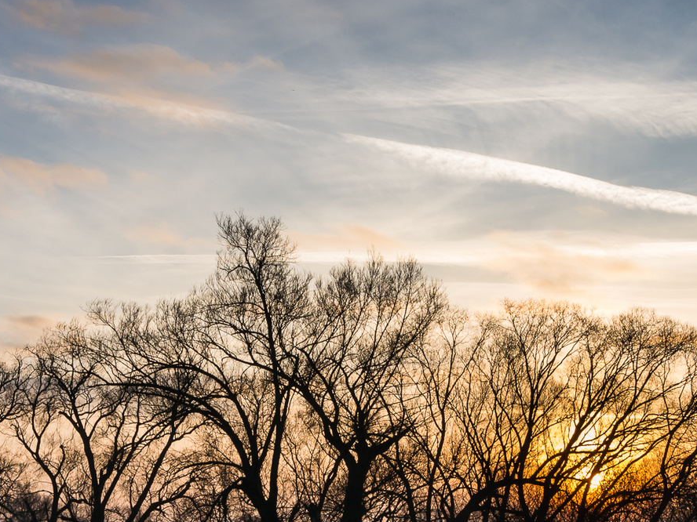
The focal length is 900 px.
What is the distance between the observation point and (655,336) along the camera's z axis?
31308 mm

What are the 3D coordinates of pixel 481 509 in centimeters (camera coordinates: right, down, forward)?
(317, 592, 2118)

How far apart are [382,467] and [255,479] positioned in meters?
7.28

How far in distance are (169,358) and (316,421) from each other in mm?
6603

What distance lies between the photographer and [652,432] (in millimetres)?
28159

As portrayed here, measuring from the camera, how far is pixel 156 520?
130 ft

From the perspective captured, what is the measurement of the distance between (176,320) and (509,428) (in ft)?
45.5

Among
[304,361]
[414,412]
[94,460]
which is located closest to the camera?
[304,361]

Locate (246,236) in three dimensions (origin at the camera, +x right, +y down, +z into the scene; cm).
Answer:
(-274, -64, 2429)

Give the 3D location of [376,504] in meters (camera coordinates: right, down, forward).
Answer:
(0.74, 6.45, 23.55)

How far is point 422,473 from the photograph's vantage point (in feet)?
102

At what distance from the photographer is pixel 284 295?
2435 cm

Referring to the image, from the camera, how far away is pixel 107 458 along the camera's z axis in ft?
134

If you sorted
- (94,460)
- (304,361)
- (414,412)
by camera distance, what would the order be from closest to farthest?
1. (304,361)
2. (414,412)
3. (94,460)

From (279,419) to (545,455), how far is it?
1065 cm

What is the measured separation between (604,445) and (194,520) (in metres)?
11.8

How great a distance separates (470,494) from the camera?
25638 millimetres

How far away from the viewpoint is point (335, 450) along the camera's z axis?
27.6m

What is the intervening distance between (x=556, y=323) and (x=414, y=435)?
7.58 m

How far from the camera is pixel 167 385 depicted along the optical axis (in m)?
24.0

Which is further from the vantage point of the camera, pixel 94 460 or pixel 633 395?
pixel 94 460

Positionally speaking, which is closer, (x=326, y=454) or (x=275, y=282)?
(x=275, y=282)
